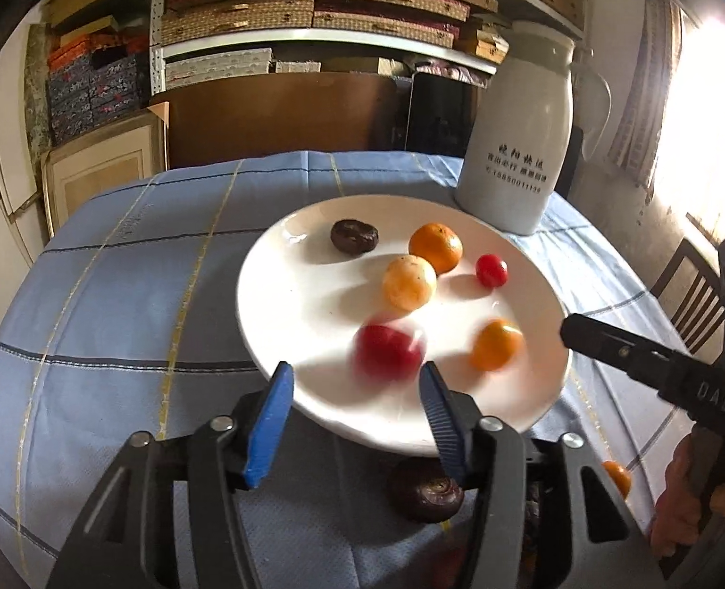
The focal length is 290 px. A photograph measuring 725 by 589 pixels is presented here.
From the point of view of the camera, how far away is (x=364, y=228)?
0.26 m

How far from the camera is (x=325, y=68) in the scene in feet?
2.81

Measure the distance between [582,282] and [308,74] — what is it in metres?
1.00

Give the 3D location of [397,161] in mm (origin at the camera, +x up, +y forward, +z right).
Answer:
(239, 483, 64)

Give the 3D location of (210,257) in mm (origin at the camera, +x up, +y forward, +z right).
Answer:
(36, 252, -147)

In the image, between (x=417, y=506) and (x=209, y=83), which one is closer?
(x=417, y=506)

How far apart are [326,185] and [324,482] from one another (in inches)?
14.24

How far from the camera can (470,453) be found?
0.07 meters

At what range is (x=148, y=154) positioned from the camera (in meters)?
0.71

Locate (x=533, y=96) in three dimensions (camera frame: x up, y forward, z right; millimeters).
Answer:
(240, 245, 209)

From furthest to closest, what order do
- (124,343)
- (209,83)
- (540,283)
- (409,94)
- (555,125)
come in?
(409,94), (209,83), (555,125), (540,283), (124,343)

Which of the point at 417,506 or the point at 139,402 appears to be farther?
the point at 139,402

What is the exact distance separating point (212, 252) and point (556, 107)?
436mm

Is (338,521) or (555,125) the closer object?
(338,521)

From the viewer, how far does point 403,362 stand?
0.486ft

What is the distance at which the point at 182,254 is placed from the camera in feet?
0.82

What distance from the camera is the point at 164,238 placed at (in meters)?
0.27

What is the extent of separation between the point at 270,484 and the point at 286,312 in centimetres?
11.7

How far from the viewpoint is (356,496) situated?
0.13 m

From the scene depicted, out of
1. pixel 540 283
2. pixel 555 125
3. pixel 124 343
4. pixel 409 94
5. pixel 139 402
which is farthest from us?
pixel 409 94

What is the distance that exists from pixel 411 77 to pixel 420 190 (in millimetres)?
882

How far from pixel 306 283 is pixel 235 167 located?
0.32 meters

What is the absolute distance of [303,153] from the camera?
46.6cm
